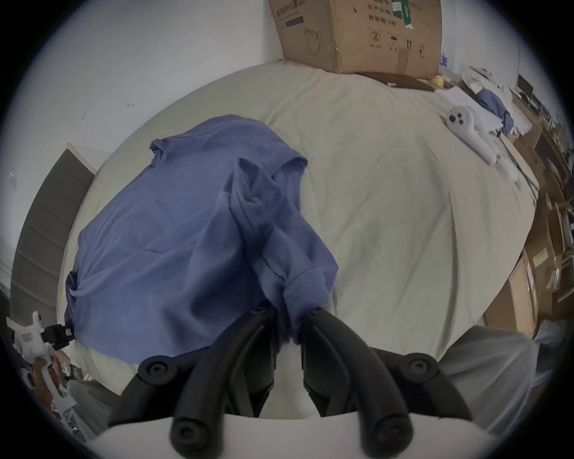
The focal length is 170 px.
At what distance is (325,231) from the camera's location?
0.14 meters

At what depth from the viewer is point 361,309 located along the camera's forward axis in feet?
0.36

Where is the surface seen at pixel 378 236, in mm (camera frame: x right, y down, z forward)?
(78, 6, 131)

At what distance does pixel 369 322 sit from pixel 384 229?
77 mm

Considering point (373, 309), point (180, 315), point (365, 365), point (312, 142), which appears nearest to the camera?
point (365, 365)

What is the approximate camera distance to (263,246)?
134 millimetres

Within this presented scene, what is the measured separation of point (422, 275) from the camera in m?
0.11

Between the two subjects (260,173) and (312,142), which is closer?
(260,173)

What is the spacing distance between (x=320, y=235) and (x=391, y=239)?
2.45 inches

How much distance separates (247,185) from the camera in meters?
0.16

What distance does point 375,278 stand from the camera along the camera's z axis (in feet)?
0.39

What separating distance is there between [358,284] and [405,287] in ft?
0.14

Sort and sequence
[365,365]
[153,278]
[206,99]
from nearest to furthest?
[365,365]
[153,278]
[206,99]

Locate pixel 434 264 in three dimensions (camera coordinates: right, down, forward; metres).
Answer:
(0.128, 0.030, 0.109)

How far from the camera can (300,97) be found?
26.8 cm

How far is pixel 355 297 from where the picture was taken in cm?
11.4

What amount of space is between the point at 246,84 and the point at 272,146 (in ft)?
1.45

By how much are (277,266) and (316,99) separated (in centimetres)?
30.7

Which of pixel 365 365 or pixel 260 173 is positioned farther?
pixel 260 173

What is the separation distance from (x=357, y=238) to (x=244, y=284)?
103 millimetres

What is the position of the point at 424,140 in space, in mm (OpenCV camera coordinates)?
(202, -131, 171)

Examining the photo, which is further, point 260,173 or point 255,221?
point 260,173

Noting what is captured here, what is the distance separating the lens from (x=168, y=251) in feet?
0.53
